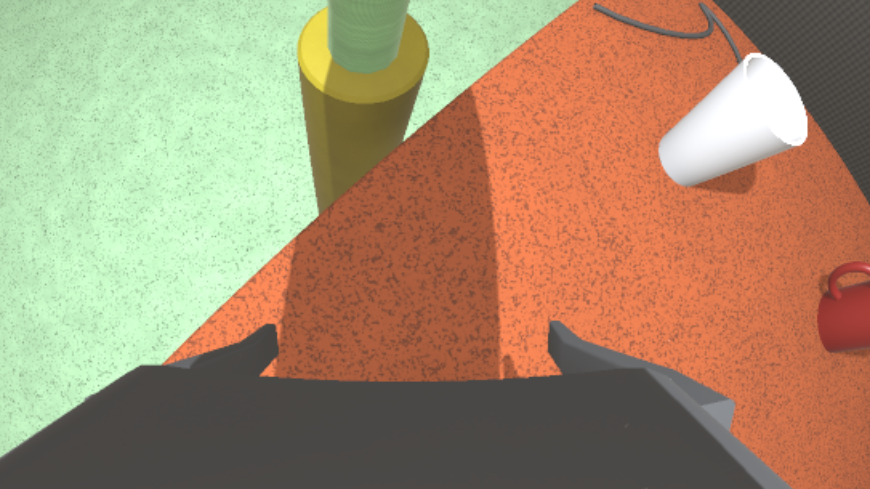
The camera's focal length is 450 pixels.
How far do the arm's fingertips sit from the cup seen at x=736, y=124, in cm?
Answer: The cup seen at x=736, y=124 is located 24.6 centimetres from the end effector's fingertips.
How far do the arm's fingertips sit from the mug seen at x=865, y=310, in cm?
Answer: The mug seen at x=865, y=310 is located 42.1 centimetres from the end effector's fingertips.
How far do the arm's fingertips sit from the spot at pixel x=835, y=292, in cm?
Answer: The spot at pixel x=835, y=292 is located 42.9 centimetres from the end effector's fingertips.
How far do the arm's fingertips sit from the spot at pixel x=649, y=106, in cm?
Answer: The spot at pixel x=649, y=106 is located 30.6 centimetres from the end effector's fingertips.
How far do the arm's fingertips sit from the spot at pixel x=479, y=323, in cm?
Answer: The spot at pixel x=479, y=323 is located 12.8 centimetres from the end effector's fingertips.
